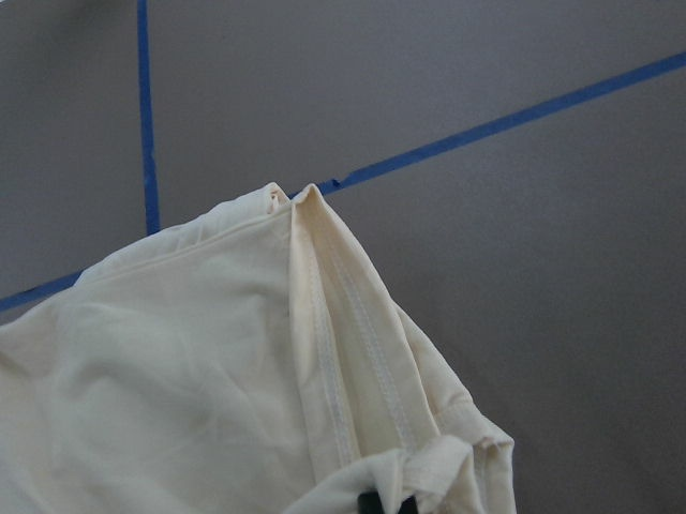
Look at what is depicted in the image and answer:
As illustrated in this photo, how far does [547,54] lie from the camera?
0.321 meters

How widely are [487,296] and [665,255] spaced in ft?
0.289

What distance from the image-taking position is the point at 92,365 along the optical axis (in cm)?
28.0

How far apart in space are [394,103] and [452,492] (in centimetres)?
24.3

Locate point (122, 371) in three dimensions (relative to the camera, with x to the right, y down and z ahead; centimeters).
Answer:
(-12.2, 6.4, 27.3)

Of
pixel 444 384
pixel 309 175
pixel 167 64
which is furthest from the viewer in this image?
pixel 167 64

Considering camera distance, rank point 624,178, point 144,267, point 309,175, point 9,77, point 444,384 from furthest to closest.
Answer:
point 9,77, point 309,175, point 144,267, point 624,178, point 444,384

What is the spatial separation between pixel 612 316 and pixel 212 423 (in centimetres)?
20.4

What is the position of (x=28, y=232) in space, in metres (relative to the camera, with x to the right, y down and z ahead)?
(-0.234, -0.017, 0.366)

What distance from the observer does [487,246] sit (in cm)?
27.1

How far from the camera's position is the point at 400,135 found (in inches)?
12.62

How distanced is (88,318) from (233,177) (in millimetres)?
127

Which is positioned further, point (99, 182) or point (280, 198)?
point (99, 182)

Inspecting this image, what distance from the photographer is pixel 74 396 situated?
27.9 cm

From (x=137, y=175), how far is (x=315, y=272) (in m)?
0.184

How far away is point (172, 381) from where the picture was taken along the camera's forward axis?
10.36 inches

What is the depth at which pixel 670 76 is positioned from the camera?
29.1 centimetres

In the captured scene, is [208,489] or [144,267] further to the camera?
[144,267]

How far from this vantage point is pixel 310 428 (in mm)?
234

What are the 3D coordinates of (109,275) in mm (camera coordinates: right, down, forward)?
(-146, 13, 308)

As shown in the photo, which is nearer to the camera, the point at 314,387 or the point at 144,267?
the point at 314,387

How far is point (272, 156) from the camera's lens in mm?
340

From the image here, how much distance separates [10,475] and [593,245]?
0.335m
